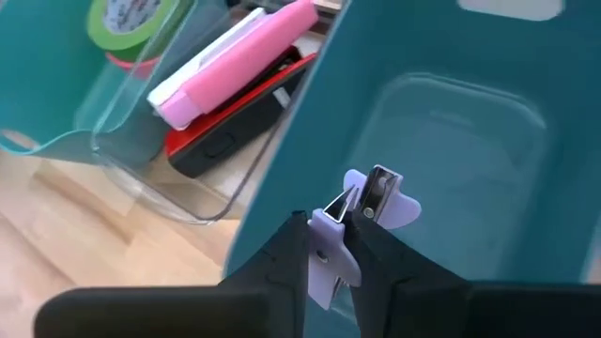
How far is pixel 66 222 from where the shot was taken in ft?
1.236

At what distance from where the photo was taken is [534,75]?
0.240 meters

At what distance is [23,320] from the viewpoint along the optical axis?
1.165 ft

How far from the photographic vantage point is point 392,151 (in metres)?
0.286

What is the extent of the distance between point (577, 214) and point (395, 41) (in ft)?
0.598

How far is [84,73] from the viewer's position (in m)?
0.397

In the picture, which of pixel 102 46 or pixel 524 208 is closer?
pixel 524 208

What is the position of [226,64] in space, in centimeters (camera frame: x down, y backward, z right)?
(-9.7, -27.3, -6.4)

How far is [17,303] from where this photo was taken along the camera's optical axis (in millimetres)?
364

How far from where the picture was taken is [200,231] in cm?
32.3

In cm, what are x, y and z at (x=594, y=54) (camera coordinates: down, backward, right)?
(-7.9, -20.4, 20.0)

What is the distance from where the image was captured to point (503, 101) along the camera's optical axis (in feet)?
0.882

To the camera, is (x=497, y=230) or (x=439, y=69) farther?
(x=439, y=69)

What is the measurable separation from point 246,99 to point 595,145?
0.884ft

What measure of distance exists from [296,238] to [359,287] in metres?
0.024

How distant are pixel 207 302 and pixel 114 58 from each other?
392 mm

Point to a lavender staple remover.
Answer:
(365,208)

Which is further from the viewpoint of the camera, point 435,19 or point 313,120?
point 435,19
